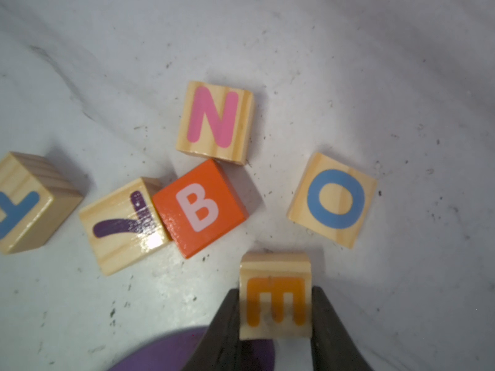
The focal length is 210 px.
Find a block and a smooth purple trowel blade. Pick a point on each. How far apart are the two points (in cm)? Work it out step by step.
Block: at (217, 115), depth ≈ 9.0 cm
Smooth purple trowel blade: at (166, 354), depth ≈ 8.6 cm
Offset in the image plane ≈ 9.6 cm
Depth offset = 9.0 - 8.6 = 0.4 cm
Total distance = √(offset in the image plane² + depth offset²) = √(9.6² + 0.4²) = 9.6 cm
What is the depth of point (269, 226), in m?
0.100
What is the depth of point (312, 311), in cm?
8.4
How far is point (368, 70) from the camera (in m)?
0.106
